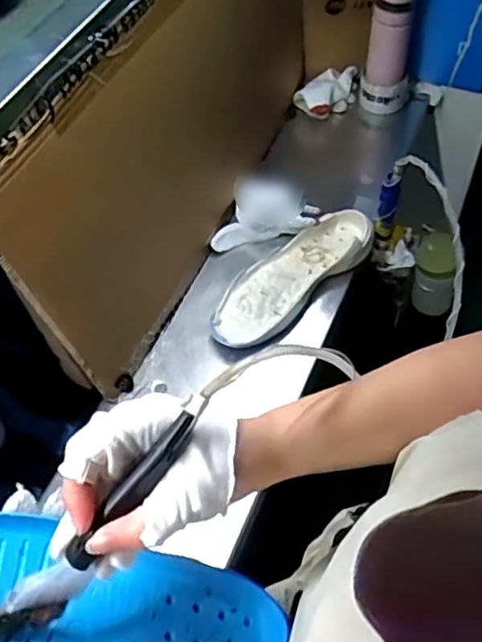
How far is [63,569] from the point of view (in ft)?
1.091

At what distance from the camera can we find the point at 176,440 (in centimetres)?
32.9

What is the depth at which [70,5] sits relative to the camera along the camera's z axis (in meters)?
0.545

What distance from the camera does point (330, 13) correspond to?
1.008 metres

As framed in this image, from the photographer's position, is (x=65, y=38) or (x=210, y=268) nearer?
(x=65, y=38)

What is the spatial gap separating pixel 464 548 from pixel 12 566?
341 millimetres

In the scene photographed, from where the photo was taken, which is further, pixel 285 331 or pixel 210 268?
pixel 210 268

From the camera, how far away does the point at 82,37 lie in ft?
1.729

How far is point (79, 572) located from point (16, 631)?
0.144 ft

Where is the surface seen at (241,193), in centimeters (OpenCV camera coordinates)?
(0.2, -19.5, 90.4)

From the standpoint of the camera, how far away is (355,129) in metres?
1.097

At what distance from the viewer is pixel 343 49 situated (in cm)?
114.9

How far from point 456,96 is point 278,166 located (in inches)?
14.09

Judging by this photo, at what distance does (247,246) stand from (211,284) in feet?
0.258

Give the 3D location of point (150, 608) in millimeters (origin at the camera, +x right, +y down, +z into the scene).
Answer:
(-56, 182, 393)

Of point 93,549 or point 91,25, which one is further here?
point 91,25

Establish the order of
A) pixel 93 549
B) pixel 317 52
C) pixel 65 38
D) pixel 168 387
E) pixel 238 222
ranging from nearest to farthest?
pixel 93 549, pixel 65 38, pixel 168 387, pixel 238 222, pixel 317 52

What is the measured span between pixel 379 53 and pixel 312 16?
6.38 inches

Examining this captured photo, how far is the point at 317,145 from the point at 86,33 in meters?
0.648

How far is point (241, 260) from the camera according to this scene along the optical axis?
0.905 meters

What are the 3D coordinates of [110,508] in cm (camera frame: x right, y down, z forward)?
(-6.7, 9.8, 32.4)

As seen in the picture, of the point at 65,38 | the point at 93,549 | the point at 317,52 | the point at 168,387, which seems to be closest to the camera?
the point at 93,549

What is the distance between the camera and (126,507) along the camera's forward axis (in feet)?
1.066
